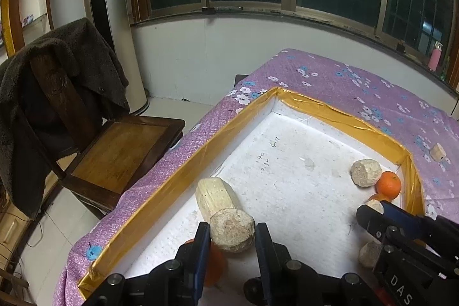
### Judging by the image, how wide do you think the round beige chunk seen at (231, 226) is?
Maybe 2.7 cm.

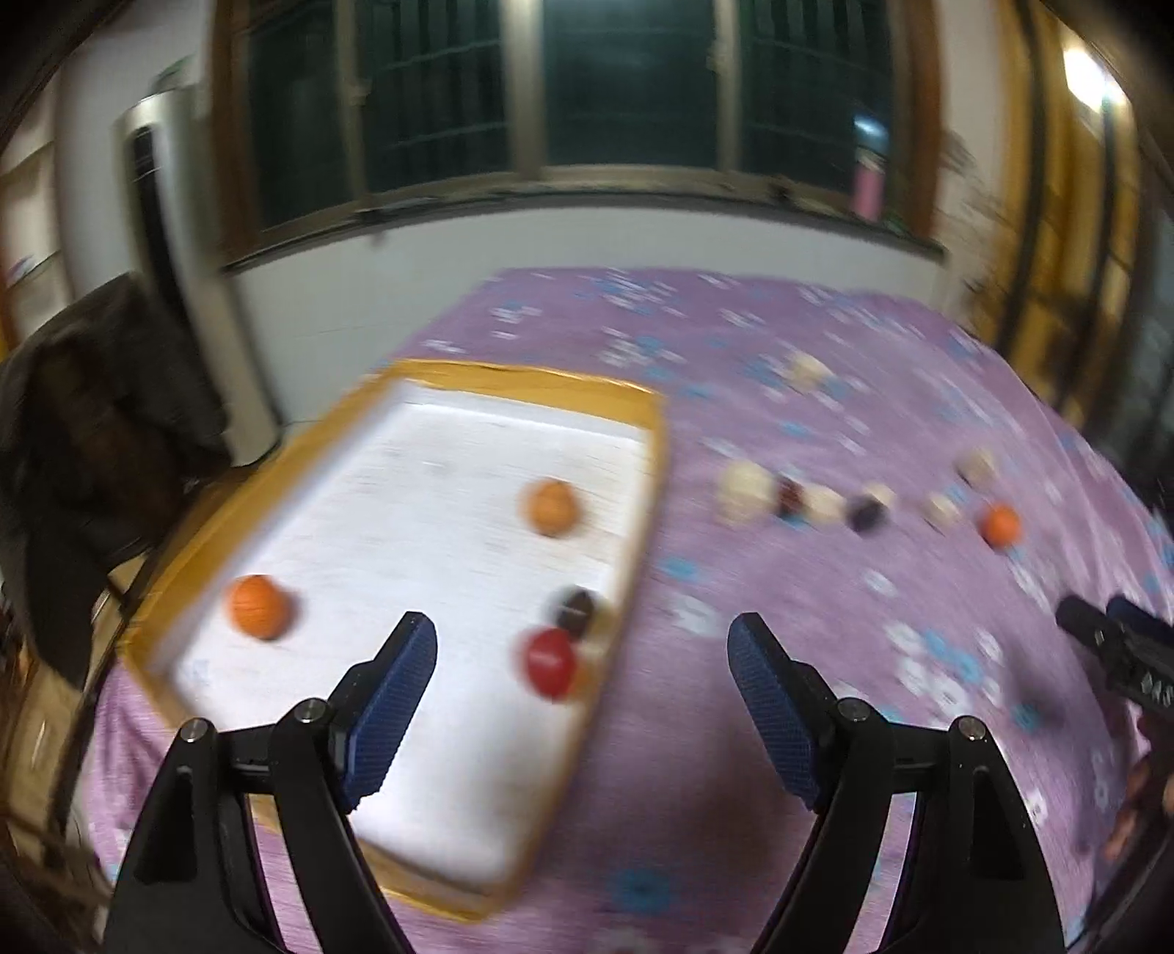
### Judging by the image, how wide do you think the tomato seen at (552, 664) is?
Maybe 2.0 cm.

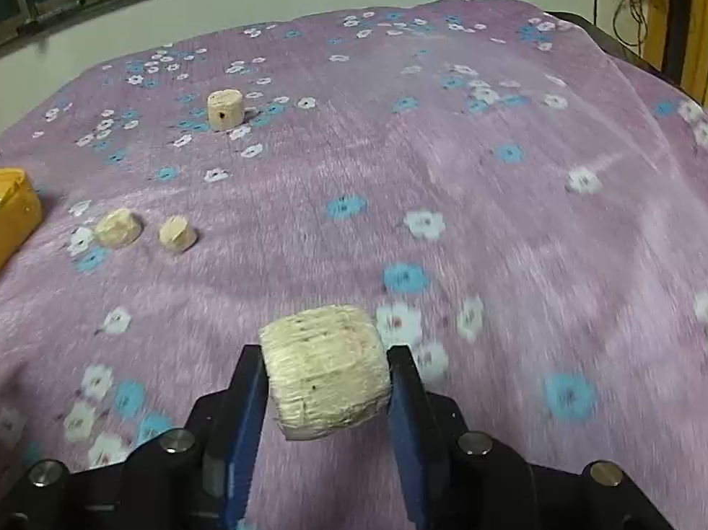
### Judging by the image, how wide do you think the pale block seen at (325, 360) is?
Maybe 2.9 cm.

